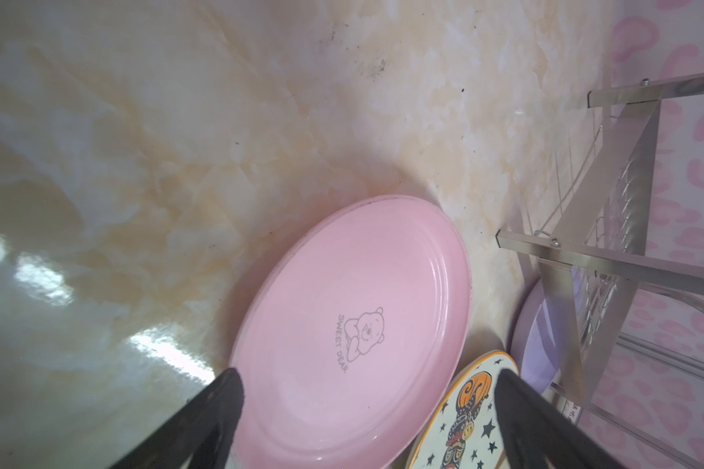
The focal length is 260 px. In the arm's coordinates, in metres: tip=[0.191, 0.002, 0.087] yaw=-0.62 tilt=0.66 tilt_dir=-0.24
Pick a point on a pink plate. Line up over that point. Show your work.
Pink plate: pixel (350, 339)
Spot straight below the gripper: (287, 302)
Error right in the image ≈ 0.048 m
Error up in the image ≈ -0.045 m
Image right, in the arm's axes = (cos(yaw), sin(yaw)) = (cos(-0.62), sin(-0.62)) = (0.814, -0.581)
Image up, in the arm's axes = (-sin(yaw), cos(yaw)) = (0.581, 0.814)
Move = error right * image right + error up * image up = 0.048 * (0.814, -0.581) + (-0.045) * (0.581, 0.814) = (0.013, -0.065) m
Goal = tip + move = (0.191, 0.002) + (0.013, -0.065) = (0.204, -0.063) m
Length of the move = sqrt(0.013^2 + (-0.065)^2) = 0.066 m
Lined up already (within 0.02 m)? 0.066 >= 0.02, so no
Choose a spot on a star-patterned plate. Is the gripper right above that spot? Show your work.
Star-patterned plate: pixel (460, 440)
Spot straight below the gripper: (287, 302)
Error right in the image ≈ 0.199 m
Error up in the image ≈ -0.231 m
Image right, in the arm's axes = (cos(yaw), sin(yaw)) = (cos(-0.62), sin(-0.62)) = (0.814, -0.581)
Image up, in the arm's axes = (-sin(yaw), cos(yaw)) = (0.581, 0.814)
Move = error right * image right + error up * image up = 0.199 * (0.814, -0.581) + (-0.231) * (0.581, 0.814) = (0.028, -0.304) m
Goal = tip + move = (0.191, 0.002) + (0.028, -0.304) = (0.219, -0.302) m
Length of the move = sqrt(0.028^2 + (-0.304)^2) = 0.305 m
Lined up (within 0.02 m)? 0.305 >= 0.02, so no
